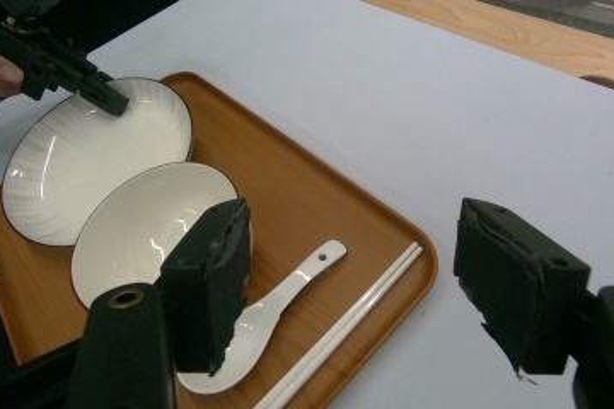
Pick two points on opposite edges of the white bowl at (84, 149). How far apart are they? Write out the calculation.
Physical span ≈ 18.6 cm
Edge pixels: (8, 217), (174, 92)
Apparent span = √((174 − 8)² + (217 − 92)²) = 208 px
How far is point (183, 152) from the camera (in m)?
0.341
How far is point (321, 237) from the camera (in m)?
0.285
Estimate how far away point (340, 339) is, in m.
0.237
